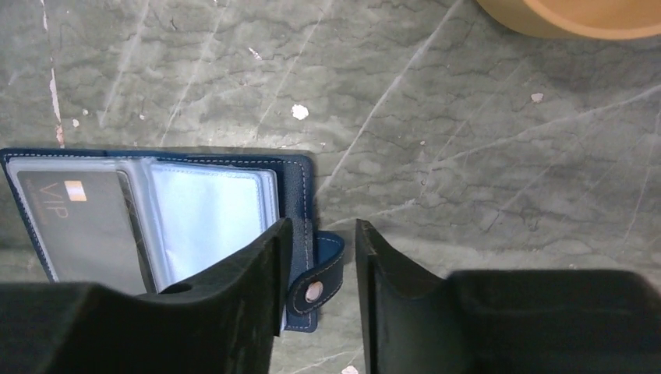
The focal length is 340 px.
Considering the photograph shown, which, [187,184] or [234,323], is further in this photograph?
[187,184]

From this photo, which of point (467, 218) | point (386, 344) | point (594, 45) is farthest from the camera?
point (467, 218)

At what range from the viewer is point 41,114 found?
0.164 metres

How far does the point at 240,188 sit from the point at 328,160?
0.146 feet

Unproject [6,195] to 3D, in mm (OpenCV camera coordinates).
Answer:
(-183, 6, 185)

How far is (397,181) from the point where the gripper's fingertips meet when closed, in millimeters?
40

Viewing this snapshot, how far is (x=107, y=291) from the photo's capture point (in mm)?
38

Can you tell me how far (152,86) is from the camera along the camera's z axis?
0.152m

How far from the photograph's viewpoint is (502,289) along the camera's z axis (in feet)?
0.108

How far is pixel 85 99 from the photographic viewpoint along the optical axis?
15.8 cm

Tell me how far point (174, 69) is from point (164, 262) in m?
0.105

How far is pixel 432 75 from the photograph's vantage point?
0.137 m

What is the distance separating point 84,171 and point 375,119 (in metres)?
0.151

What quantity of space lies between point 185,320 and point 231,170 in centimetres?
11.7

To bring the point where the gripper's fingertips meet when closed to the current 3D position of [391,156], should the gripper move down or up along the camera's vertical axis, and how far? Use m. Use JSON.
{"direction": "up", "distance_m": 0.032}

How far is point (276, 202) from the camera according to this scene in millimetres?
161

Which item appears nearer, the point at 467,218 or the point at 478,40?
the point at 478,40

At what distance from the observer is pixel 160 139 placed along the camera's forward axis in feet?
0.531

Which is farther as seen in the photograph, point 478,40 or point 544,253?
point 544,253

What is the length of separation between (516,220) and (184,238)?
167 mm

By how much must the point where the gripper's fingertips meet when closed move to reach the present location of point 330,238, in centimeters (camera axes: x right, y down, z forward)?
(0.2, 0.8, 2.1)

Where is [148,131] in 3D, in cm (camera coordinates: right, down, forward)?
(-9.0, -2.6, 16.1)

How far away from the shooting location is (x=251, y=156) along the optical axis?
0.159 meters

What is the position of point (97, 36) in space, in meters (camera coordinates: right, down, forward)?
(-0.105, -0.065, 0.146)

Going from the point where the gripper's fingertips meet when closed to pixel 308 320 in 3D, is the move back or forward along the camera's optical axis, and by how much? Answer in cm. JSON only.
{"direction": "forward", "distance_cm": 4.4}

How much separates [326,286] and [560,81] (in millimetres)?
136

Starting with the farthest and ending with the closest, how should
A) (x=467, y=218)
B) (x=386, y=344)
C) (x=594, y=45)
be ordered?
(x=467, y=218) > (x=594, y=45) > (x=386, y=344)
